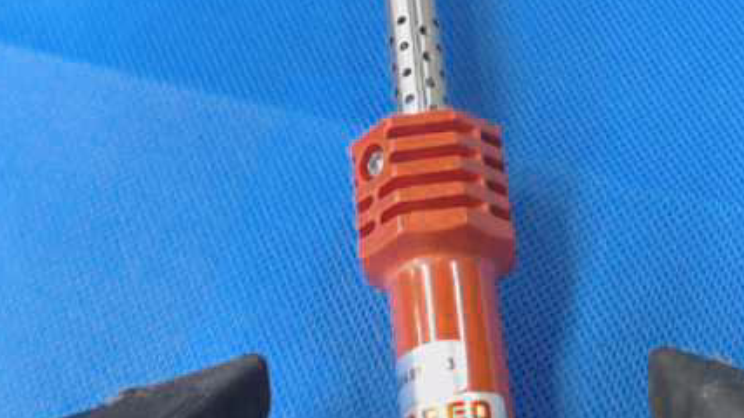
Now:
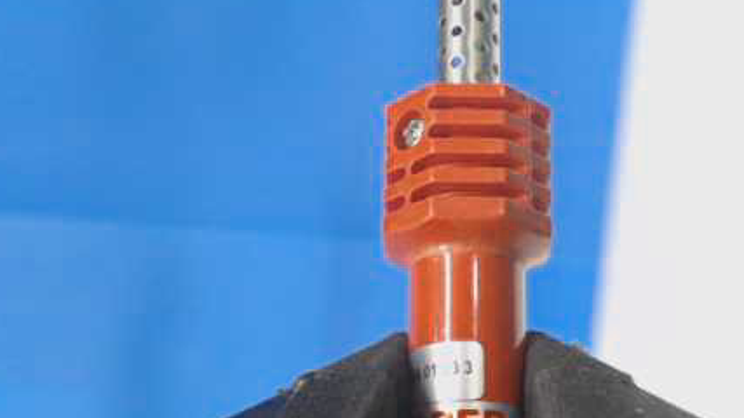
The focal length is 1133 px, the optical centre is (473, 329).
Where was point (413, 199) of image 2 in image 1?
moved
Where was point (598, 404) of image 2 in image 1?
on the gripper
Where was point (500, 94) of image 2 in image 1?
moved
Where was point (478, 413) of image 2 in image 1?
moved
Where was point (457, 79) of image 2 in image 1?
moved
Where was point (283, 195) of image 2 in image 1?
out of view
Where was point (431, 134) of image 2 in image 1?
moved
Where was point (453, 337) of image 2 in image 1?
moved
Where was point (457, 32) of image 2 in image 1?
moved
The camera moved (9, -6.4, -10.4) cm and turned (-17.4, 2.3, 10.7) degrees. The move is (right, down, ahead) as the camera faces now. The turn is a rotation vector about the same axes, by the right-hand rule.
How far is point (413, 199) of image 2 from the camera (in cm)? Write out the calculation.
Match in image 1: it moved, so can't triangulate
Estimated depth ≈ 15.4 cm
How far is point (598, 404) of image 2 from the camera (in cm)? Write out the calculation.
Match in image 1: it moves with the camera, so can't triangulate
Estimated depth ≈ 11.4 cm
